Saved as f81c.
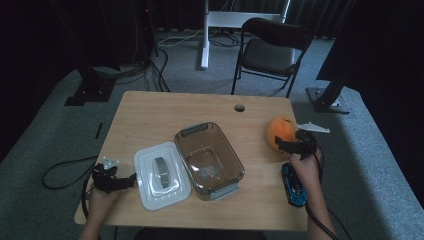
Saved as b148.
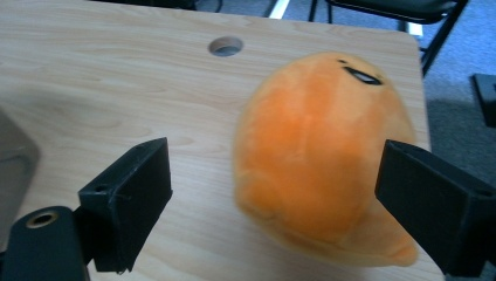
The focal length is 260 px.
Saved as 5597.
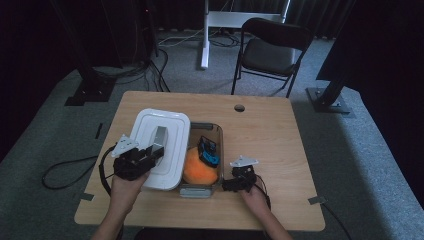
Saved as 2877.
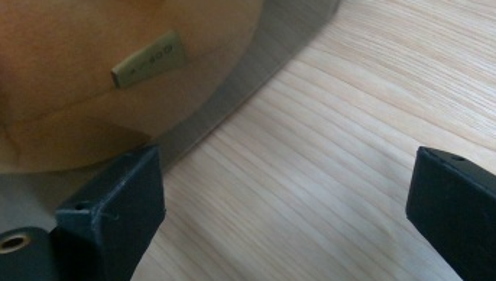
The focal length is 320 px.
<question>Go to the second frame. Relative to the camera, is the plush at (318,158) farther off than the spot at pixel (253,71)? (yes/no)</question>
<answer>No</answer>
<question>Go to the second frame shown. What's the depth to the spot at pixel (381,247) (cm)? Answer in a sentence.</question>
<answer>The estimated depth of the spot at pixel (381,247) from the camera is 12.9 centimeters.</answer>
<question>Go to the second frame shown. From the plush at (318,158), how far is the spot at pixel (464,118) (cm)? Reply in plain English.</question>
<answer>Straight-line distance, the plush at (318,158) to the spot at pixel (464,118): 117.5 centimeters.</answer>
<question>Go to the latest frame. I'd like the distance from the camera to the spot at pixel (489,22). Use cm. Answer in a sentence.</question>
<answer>From where the picture was taken, the spot at pixel (489,22) is about 15.8 centimeters away.</answer>
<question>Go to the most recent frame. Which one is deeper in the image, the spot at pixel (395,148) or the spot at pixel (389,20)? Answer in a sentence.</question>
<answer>Of the spot at pixel (389,20) and the spot at pixel (395,148), the one farther from the camera is the spot at pixel (389,20).</answer>
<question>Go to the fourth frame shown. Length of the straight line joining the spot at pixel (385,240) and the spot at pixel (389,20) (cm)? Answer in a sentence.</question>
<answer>Taking depth into account, the spot at pixel (385,240) and the spot at pixel (389,20) are 11.4 centimeters apart.</answer>
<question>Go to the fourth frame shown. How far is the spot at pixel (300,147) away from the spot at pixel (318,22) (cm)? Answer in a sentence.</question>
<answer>As the crow flies, the spot at pixel (300,147) to the spot at pixel (318,22) is 7.4 centimeters.</answer>
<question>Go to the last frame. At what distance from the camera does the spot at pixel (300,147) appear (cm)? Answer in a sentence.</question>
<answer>The spot at pixel (300,147) appears at a camera distance of 12.7 centimeters.</answer>
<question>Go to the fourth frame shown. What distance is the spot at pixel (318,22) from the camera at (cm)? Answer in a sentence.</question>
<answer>The distance between the lens and the spot at pixel (318,22) is 16.2 centimeters.</answer>
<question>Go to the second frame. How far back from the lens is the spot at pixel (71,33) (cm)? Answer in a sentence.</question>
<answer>The distance between the lens and the spot at pixel (71,33) is 41.2 centimeters.</answer>
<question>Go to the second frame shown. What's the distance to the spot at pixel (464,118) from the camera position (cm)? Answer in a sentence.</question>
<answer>The estimated depth of the spot at pixel (464,118) from the camera is 97.7 centimeters.</answer>
